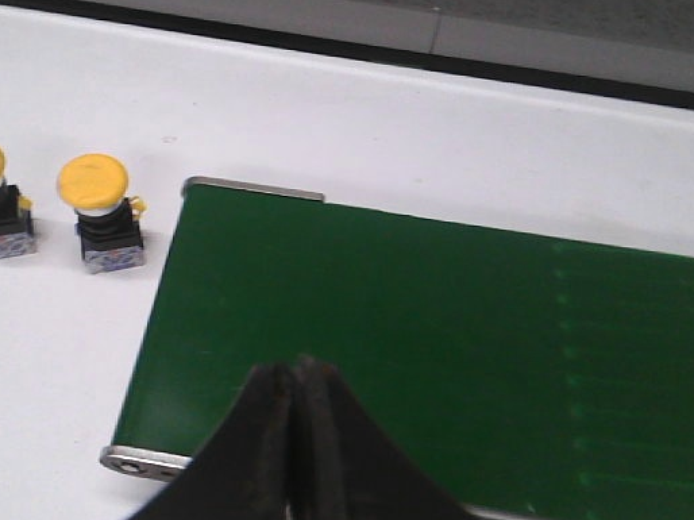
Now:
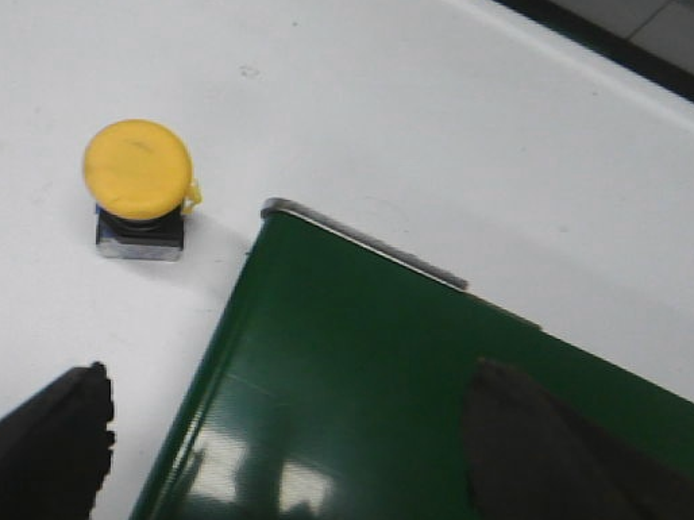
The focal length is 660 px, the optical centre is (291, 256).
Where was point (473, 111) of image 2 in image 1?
[334, 124]
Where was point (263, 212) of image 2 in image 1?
[183, 191]
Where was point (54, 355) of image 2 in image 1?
[69, 342]
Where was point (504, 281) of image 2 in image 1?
hidden
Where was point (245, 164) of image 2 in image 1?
[178, 194]
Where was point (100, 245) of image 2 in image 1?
[86, 260]
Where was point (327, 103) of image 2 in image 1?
[228, 144]
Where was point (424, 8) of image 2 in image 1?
[283, 73]
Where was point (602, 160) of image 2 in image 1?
[437, 130]
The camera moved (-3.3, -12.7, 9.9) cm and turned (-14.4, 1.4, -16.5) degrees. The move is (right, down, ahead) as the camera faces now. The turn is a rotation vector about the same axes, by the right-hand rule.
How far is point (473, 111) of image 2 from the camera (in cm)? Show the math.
Same point in image 1: (334, 124)
Lens distortion: small
With the camera's turn undone = (334, 124) rotated by (14.4, -1.4, 16.5) degrees = (385, -41)
Shift in y = -41 - 111 = -152 px
Pixels from centre = -41 - 256 = -297 px
Depth = (focal length × move down - pixels from centre × move ahead) / shift = (660 × (-12.7) - (-297) × 9.9) / (-152) = (-8382 - (-2940.3)) / (-152) = -5441.7 / (-152) = 35.8 cm
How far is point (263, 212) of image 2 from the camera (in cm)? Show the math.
Same point in image 1: (183, 191)
Lens distortion: small
With the camera's turn undone = (183, 191) rotated by (14.4, -1.4, 16.5) degrees = (208, -16)
Shift in y = -16 - 212 = -228 px
Pixels from centre = -16 - 256 = -272 px
Depth = (focal length × move down - pixels from centre × move ahead) / shift = (660 × (-12.7) - (-272) × 9.9) / (-228) = (-8382 - (-2692.8)) / (-228) = -5689.2 / (-228) = 25.0 cm
